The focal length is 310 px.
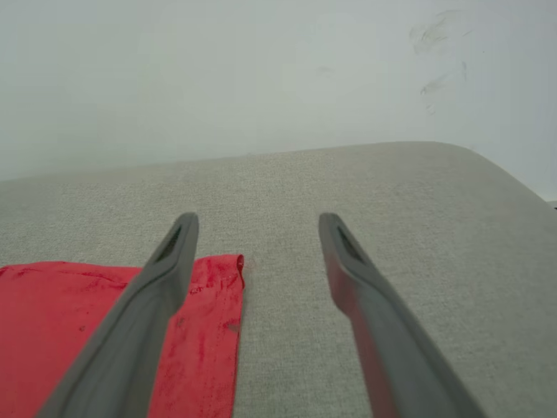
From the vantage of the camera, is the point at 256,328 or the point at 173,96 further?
the point at 173,96

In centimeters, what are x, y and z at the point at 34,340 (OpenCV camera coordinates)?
(-17.3, 9.4, 19.9)

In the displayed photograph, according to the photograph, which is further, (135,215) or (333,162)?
(333,162)

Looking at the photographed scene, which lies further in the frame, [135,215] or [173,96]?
[173,96]

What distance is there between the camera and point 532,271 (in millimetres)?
249

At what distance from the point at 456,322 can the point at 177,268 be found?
209 mm

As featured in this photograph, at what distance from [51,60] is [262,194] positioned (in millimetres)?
464

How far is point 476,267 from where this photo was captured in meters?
0.251

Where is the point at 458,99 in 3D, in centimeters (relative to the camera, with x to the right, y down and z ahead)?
(33.6, -20.6, 58.5)

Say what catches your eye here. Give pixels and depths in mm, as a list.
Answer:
- hem (225,295): 218 mm

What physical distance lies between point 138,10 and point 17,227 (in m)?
0.370

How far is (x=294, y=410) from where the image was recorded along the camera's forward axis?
0.570 ft

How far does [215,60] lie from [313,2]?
0.181m

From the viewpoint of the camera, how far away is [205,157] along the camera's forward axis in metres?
0.612

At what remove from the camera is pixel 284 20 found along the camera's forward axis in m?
0.484

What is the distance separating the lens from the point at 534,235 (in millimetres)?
284

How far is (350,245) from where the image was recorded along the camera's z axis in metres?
0.093

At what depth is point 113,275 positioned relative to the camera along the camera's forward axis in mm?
240
